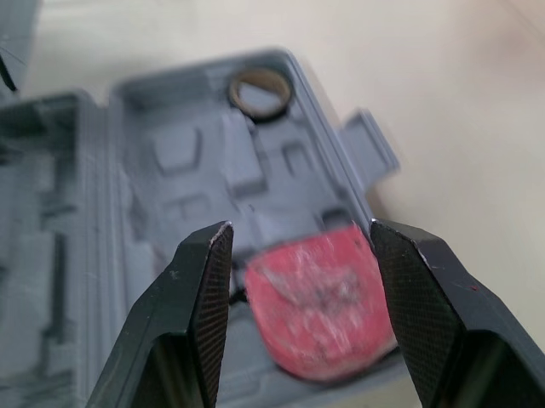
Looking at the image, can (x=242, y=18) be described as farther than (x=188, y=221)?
Yes

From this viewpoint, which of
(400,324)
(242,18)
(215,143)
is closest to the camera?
(400,324)

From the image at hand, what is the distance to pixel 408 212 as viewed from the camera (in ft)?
0.58

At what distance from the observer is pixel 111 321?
138 millimetres

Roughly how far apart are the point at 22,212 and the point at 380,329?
0.631ft

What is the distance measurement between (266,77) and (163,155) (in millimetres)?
85

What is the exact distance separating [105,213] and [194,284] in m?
0.12

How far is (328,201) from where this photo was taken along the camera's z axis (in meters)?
0.17

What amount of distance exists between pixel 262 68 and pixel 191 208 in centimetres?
10.9

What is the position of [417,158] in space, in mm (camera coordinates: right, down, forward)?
(83, -27, 194)

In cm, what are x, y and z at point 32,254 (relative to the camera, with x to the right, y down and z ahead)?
(-11.6, 2.4, 15.8)

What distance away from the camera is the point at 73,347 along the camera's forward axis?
0.459 ft

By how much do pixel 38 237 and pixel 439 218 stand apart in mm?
204

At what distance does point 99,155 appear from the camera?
0.18 meters

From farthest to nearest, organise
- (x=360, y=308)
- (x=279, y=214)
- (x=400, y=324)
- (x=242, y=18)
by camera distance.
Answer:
(x=242, y=18), (x=279, y=214), (x=360, y=308), (x=400, y=324)

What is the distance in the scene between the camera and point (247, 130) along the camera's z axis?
197mm

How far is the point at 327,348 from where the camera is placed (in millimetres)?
131

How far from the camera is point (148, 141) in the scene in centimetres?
20.3

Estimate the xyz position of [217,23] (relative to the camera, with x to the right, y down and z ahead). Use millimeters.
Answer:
(-47, -148, 271)

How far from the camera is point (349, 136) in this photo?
0.18 meters

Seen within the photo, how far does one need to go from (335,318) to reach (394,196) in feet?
0.26

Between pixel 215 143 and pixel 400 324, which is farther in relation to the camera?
pixel 215 143

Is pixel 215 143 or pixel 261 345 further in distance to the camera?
pixel 215 143
